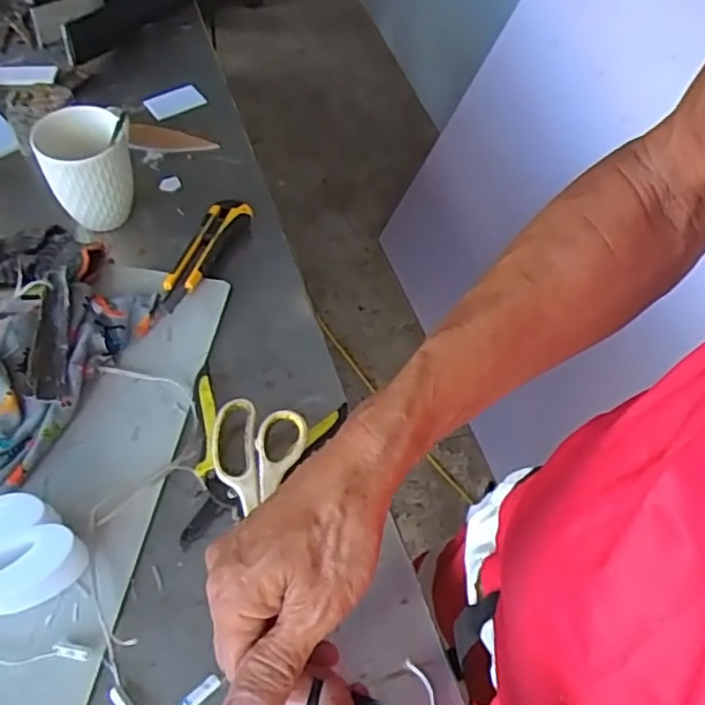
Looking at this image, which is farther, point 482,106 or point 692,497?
point 482,106

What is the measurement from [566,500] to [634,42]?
1.02 metres

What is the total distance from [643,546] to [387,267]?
57.23 inches

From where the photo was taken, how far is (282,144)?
6.516 feet

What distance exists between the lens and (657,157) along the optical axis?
1.117 ft

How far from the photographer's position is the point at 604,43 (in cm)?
113.6

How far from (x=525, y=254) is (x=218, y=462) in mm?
309

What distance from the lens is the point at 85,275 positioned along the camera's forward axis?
0.62 m

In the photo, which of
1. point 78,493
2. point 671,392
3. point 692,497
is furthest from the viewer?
point 78,493

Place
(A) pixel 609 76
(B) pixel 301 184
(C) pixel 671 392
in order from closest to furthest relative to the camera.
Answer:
(C) pixel 671 392
(A) pixel 609 76
(B) pixel 301 184

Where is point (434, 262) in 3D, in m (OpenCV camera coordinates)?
(0.206, -0.226, 1.654)

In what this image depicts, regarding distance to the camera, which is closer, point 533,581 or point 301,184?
point 533,581

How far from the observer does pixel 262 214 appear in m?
0.71

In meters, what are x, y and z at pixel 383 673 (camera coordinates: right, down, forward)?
(0.022, 0.227, 0.469)

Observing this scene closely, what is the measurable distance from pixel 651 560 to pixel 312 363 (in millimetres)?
394

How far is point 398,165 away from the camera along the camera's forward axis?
6.353 ft

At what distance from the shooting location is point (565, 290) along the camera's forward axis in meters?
0.34

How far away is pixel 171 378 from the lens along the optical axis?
586 mm

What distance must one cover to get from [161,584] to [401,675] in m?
0.19

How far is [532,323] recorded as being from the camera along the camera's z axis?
337mm

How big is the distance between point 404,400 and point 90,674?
318 millimetres

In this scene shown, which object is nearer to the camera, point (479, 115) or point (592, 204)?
point (592, 204)

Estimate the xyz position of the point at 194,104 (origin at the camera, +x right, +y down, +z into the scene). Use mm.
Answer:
(-195, -306, 817)
